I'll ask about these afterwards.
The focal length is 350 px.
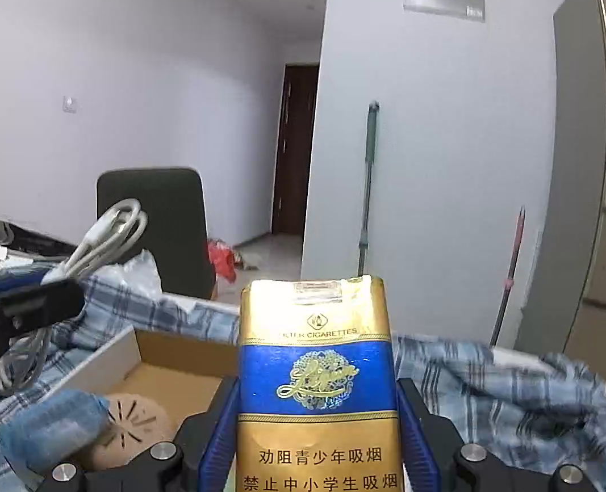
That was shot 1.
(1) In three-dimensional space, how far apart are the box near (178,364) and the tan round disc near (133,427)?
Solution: 9.8 centimeters.
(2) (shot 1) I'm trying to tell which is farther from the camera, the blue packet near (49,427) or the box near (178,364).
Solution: The box.
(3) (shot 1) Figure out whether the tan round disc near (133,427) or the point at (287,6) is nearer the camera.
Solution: The tan round disc near (133,427).
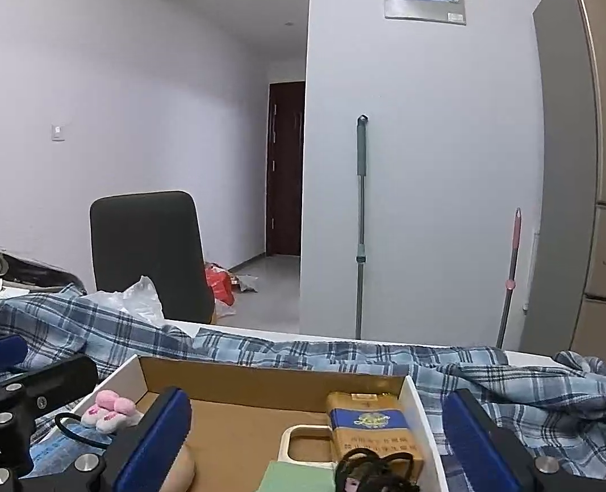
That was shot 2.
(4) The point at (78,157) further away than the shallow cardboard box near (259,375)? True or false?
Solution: True.
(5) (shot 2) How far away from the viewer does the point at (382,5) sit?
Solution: 117.5 centimeters.
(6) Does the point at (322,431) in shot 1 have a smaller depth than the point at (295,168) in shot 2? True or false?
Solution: True.
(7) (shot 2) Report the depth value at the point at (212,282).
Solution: 254.1 centimeters.
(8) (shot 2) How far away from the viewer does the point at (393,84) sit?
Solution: 122.6 centimeters.
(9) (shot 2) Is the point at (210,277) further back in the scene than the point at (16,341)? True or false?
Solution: True.
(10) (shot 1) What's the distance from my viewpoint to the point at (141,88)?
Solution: 193.4 centimeters.
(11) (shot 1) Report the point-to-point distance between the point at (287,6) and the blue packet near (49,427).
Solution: 351.6 centimeters.
